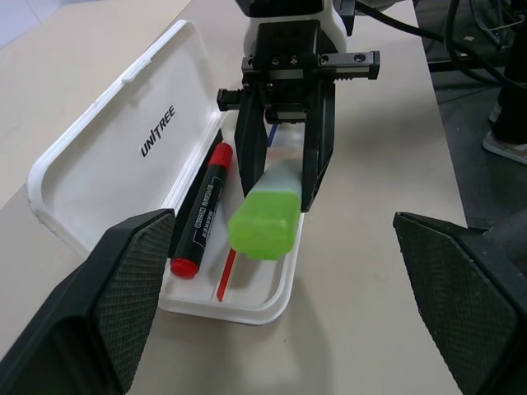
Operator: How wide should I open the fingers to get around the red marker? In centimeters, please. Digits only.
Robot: 1.6
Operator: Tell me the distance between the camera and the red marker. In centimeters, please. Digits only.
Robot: 21.0
